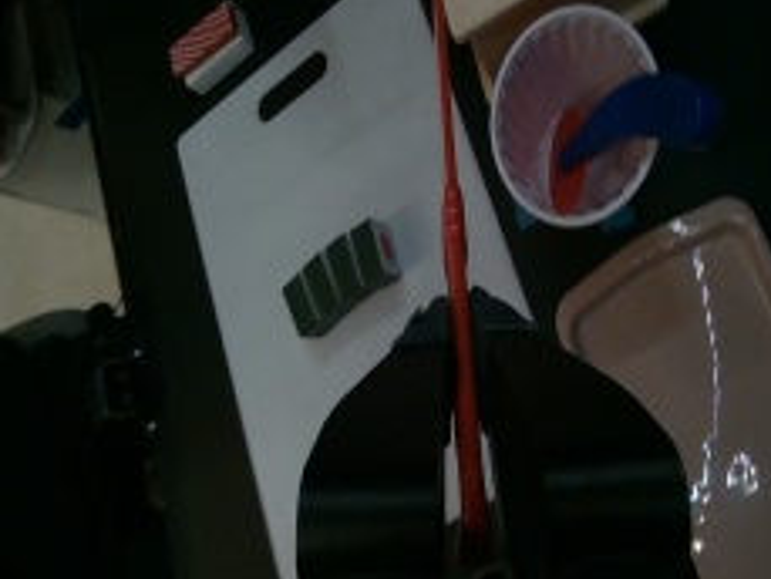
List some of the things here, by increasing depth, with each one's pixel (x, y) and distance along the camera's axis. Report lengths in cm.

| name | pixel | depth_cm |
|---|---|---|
| blue handled utensil | [675, 109] | 26.1 |
| white plastic cup | [577, 55] | 34.8 |
| red and white block | [220, 42] | 50.5 |

